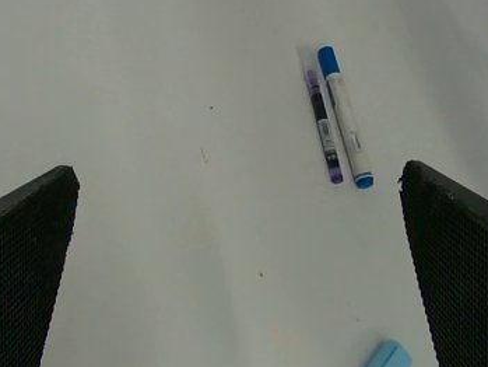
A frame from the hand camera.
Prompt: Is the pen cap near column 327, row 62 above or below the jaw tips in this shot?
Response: above

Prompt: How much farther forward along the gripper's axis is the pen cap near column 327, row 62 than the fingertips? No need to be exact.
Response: 28 centimeters

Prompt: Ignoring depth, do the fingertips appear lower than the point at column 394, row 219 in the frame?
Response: no

